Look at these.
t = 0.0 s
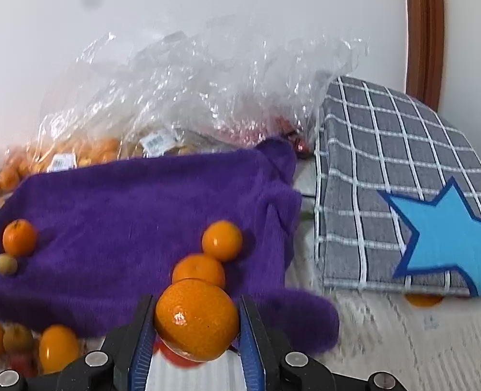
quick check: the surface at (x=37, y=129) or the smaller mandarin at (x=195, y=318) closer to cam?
Looks like the smaller mandarin at (x=195, y=318).
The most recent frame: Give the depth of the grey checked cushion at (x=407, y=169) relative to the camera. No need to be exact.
It's roughly 306 millimeters from the lens.
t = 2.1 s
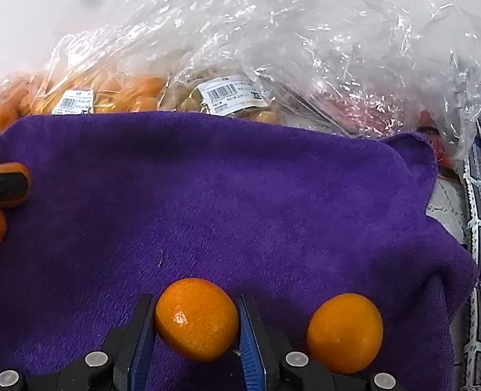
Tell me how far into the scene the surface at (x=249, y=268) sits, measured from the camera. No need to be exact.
Somewhere near 153 millimeters.
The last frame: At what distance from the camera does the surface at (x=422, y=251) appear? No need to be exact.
124 millimeters, roughly.
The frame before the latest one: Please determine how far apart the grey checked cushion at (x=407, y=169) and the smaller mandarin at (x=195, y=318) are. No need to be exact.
Roughly 307 millimeters.
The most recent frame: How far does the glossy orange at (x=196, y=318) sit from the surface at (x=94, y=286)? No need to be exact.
roughly 75 millimeters
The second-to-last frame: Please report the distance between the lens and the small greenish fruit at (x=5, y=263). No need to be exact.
227 millimeters or so.
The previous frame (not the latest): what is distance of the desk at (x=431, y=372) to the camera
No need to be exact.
I'd say 153 millimeters.
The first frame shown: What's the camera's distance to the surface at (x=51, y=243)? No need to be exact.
Maybe 277 millimeters.
